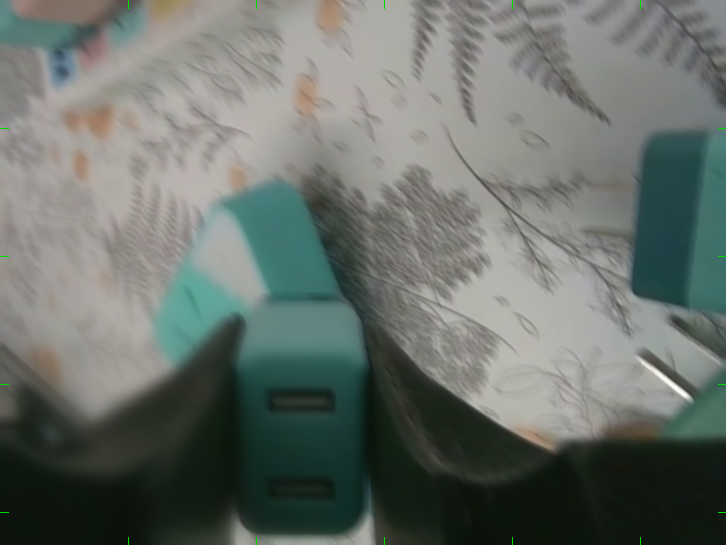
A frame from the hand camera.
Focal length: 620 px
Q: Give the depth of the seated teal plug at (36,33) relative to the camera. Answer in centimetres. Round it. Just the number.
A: 29
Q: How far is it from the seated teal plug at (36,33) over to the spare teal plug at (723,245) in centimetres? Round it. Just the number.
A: 30
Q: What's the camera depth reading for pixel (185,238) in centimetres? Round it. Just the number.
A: 34
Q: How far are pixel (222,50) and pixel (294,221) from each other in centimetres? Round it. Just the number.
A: 11
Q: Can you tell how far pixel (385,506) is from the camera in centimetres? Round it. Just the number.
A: 11
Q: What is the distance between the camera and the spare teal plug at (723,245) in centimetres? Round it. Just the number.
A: 14
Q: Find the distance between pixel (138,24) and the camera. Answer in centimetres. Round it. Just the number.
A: 28
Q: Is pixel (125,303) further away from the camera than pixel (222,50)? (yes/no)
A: yes
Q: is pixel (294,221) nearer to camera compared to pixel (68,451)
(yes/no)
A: no
